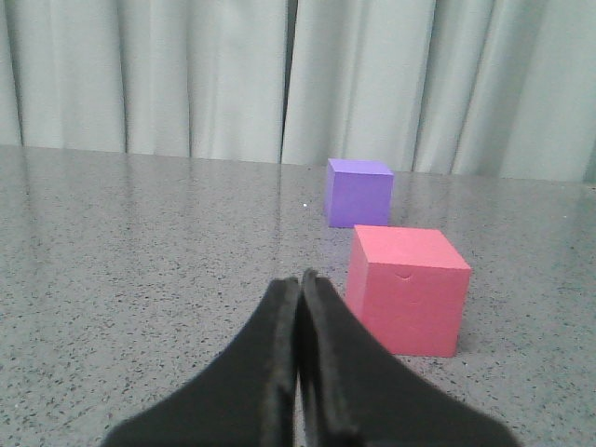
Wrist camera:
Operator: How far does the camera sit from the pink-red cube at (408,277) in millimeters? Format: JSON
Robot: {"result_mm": 260}
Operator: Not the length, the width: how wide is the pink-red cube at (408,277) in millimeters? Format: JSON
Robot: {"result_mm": 75}
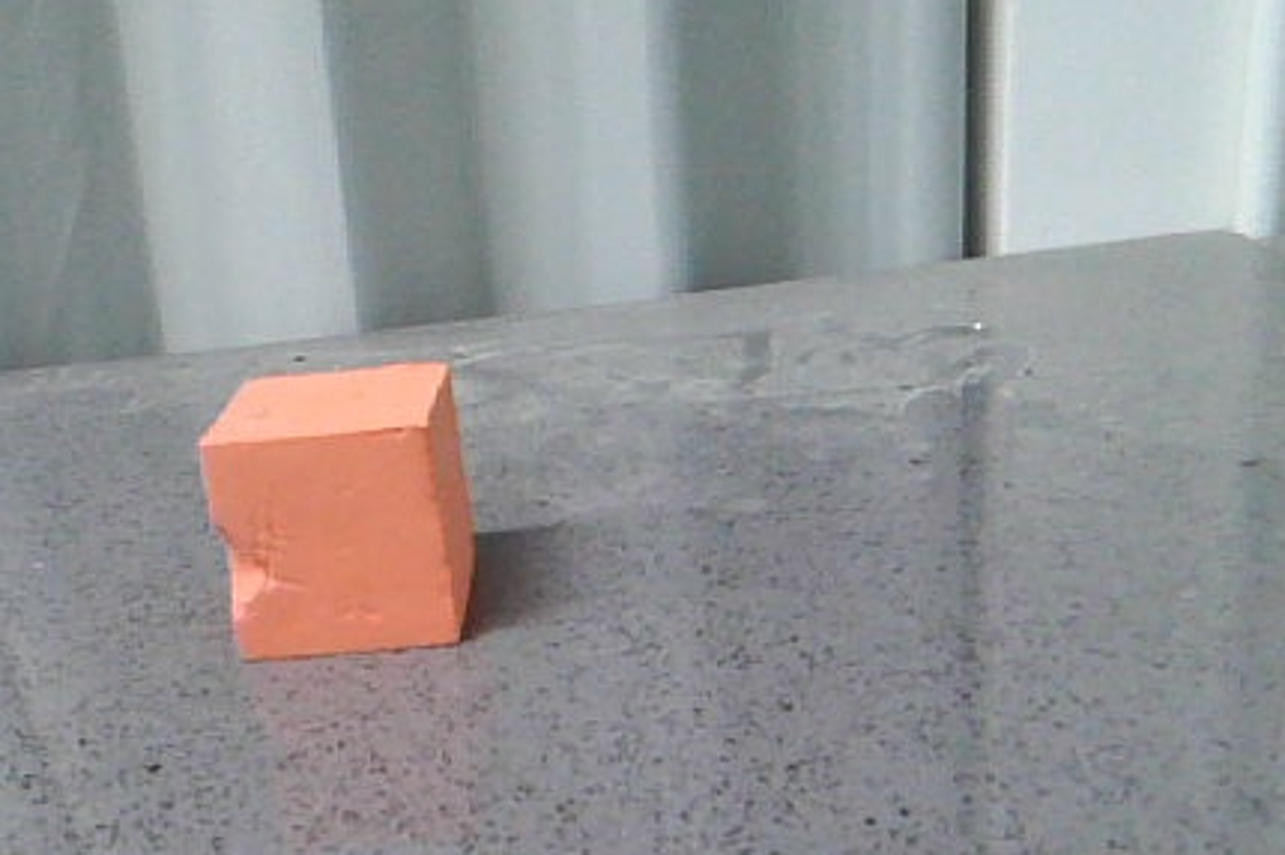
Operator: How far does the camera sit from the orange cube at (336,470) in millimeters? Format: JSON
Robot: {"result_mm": 370}
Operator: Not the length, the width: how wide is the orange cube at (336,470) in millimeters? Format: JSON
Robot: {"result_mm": 68}
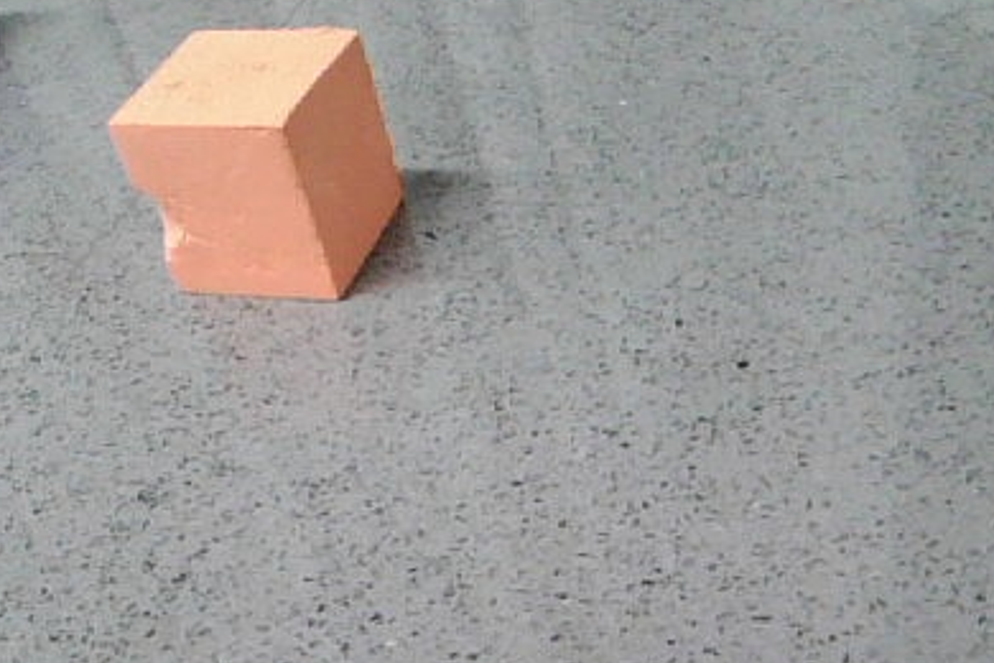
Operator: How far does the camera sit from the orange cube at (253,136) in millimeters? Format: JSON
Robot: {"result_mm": 361}
